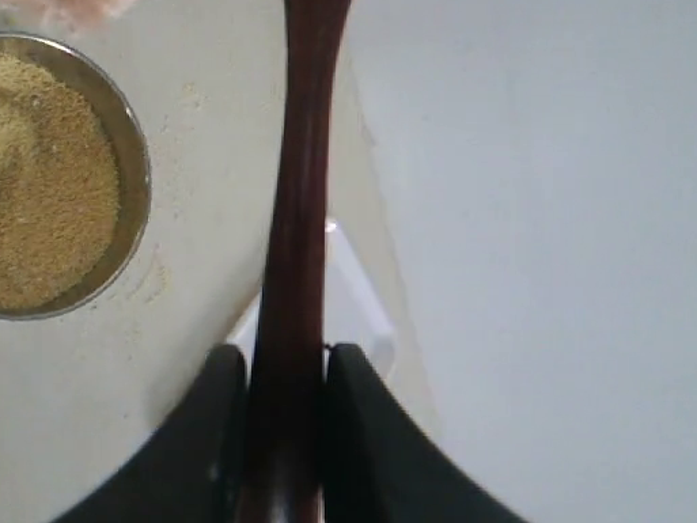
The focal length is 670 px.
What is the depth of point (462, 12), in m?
0.559
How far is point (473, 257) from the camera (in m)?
0.646
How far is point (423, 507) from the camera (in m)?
0.070
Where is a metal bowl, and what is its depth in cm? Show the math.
Pixel: (69, 67)
Opposite edges: (6, 33), (6, 318)
Size in pixels = 318 − 33 = 285 px
Physical size ≈ 13.3 cm
Depth = focal length × physical size ÷ size in pixels = 670 × 13.3 ÷ 285 = 31.3 cm
